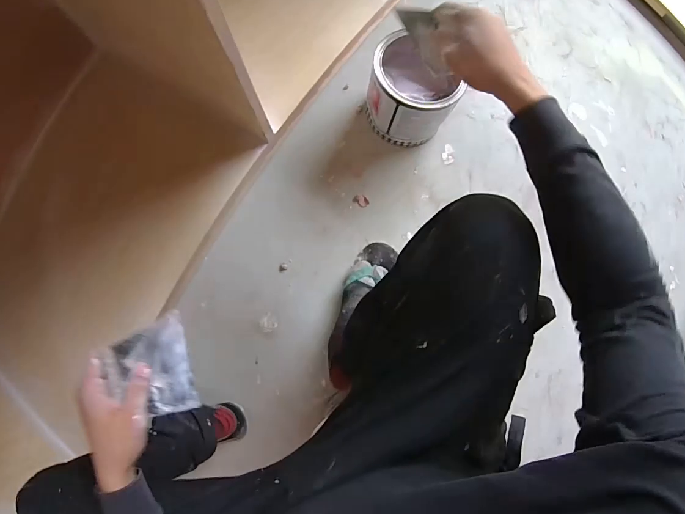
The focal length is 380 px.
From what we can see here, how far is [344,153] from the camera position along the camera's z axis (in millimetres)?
742

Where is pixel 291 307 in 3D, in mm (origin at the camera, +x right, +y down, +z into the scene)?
(-100, 99, 734)

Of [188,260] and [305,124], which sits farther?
[305,124]

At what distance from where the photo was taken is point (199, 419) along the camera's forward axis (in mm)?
618

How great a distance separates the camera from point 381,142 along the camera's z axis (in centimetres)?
74.0

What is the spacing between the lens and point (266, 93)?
1.550m

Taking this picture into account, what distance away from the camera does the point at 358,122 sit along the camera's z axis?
0.744 metres

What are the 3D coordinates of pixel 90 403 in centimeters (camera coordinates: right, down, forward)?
(-24.4, 14.1, 28.6)

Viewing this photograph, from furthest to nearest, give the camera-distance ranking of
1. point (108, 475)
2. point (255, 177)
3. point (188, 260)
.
1. point (255, 177)
2. point (188, 260)
3. point (108, 475)

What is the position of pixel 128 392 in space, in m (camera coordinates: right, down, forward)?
(-0.207, 0.131, 0.306)

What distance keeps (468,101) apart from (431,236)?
1.648ft

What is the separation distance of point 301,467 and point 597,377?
0.317 m

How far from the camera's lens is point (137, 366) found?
12.77 inches

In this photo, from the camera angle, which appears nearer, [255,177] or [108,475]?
[108,475]

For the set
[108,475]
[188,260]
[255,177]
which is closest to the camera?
[108,475]

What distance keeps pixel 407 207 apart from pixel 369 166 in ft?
0.367

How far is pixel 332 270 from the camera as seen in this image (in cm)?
73.6

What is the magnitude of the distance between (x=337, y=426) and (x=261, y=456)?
0.412 metres

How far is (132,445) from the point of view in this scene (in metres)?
0.286

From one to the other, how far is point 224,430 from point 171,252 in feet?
1.185

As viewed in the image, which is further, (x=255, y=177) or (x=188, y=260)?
(x=255, y=177)

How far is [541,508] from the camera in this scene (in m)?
0.177

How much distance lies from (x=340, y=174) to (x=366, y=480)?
0.570 meters
